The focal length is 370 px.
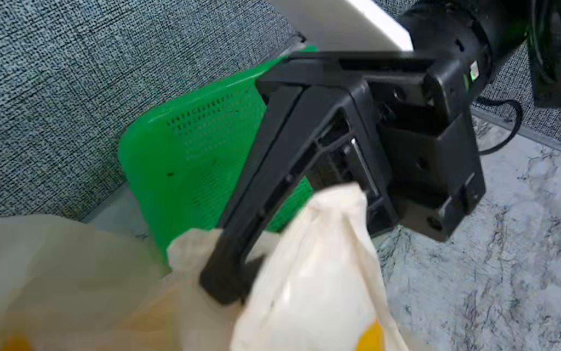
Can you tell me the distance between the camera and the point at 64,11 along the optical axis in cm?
46.7

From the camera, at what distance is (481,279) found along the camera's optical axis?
429 millimetres

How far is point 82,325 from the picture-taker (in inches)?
10.50

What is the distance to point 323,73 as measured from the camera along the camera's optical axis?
140 mm

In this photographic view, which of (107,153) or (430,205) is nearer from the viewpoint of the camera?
(430,205)

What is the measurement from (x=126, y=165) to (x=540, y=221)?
54.9 centimetres

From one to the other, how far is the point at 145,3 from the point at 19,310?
1.298 feet

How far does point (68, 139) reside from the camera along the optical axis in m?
0.529

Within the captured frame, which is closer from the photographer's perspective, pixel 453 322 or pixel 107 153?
pixel 453 322

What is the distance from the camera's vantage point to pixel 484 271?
1.426ft

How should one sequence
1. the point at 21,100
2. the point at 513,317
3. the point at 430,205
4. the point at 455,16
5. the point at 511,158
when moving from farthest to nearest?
1. the point at 511,158
2. the point at 21,100
3. the point at 513,317
4. the point at 455,16
5. the point at 430,205

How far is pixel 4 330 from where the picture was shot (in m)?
0.250

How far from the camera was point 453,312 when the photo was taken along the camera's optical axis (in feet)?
1.351

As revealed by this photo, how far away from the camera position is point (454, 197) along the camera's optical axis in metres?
0.126

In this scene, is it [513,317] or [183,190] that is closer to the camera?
[513,317]

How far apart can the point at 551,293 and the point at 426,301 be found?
163 millimetres

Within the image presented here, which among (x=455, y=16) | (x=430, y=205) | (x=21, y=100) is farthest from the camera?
(x=21, y=100)

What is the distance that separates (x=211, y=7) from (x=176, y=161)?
23.9 cm

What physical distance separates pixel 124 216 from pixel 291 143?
473 millimetres

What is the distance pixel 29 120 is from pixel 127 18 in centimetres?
16.3

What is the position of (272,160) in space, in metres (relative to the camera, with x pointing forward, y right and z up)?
(0.133, -0.002, 0.005)

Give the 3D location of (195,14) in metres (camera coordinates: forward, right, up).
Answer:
(0.596, -0.122, 0.230)

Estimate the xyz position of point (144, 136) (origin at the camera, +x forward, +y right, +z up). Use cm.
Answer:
(50.3, -16.4, 4.5)
